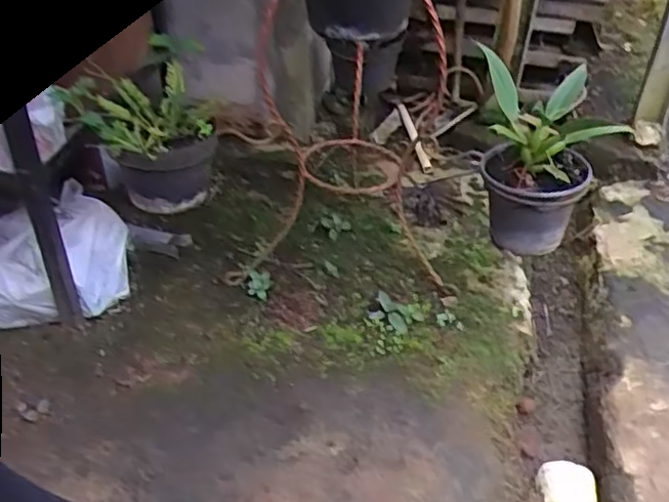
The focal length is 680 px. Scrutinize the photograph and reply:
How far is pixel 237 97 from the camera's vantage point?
1544mm

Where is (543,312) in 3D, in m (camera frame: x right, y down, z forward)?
(0.424, 0.126, 1.379)

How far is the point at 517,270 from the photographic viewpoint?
1.402m

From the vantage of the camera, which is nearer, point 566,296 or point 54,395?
point 54,395

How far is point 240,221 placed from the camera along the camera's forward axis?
1.516 metres

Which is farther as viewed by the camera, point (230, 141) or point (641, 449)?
point (230, 141)

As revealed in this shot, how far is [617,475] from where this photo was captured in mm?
1016

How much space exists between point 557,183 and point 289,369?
20.71 inches

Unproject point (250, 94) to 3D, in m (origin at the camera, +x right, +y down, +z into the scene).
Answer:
(-0.187, -0.348, 1.514)

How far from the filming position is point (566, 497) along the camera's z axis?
3.263 ft

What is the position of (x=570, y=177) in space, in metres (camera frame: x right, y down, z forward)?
(0.363, -0.113, 1.045)

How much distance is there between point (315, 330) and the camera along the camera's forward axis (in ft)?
4.006

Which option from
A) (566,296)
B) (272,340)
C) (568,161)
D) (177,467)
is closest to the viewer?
(177,467)

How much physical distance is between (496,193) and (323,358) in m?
0.406

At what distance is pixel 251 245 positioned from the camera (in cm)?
137.5

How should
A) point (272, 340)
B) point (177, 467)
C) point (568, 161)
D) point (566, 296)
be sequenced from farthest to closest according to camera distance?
1. point (566, 296)
2. point (272, 340)
3. point (568, 161)
4. point (177, 467)

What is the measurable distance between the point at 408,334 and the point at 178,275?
0.453 meters

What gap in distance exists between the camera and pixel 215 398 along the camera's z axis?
108.4 cm

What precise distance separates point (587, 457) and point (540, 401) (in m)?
0.161

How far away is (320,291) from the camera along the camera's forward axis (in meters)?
1.287

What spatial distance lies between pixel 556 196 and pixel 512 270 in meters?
0.406

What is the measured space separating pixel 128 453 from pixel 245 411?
181 mm
